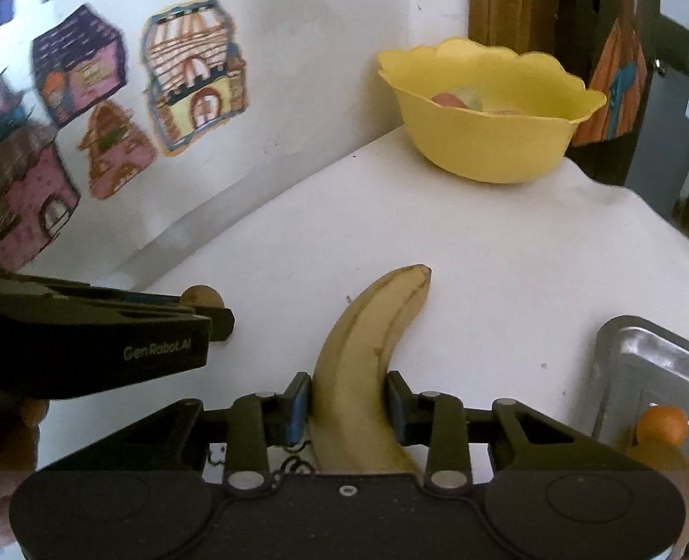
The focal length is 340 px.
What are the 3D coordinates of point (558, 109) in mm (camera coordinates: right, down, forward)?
(223, -183, 282)

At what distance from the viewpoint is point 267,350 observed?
19.0cm

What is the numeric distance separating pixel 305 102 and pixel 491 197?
18.8 centimetres

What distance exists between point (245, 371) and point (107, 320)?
112 millimetres

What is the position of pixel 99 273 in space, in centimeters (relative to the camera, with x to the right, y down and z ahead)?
(-16.3, -0.6, 18.8)

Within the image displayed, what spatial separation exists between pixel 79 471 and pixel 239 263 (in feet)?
0.667

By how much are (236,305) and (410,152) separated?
24.5cm

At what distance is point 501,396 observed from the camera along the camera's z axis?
16.0cm

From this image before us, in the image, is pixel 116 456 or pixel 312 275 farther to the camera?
pixel 312 275

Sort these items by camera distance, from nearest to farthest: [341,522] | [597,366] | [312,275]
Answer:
[341,522] < [597,366] < [312,275]

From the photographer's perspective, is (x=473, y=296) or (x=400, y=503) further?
(x=473, y=296)

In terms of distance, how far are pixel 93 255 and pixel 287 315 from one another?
0.448 feet

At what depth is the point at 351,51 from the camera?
0.969 feet

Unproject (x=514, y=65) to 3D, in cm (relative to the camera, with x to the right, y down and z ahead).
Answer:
(19.3, -25.0, 30.8)

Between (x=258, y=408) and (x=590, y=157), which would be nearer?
(x=258, y=408)

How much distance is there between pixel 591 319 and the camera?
0.621 feet

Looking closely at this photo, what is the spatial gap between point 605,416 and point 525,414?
4.86 inches

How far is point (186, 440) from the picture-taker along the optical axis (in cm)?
6.7

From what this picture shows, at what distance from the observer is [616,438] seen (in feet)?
0.425

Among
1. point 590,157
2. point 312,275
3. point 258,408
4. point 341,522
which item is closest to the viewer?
point 341,522

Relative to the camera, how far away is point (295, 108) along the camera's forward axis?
27.7 cm

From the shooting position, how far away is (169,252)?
9.31 inches

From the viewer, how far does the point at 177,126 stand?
0.645ft
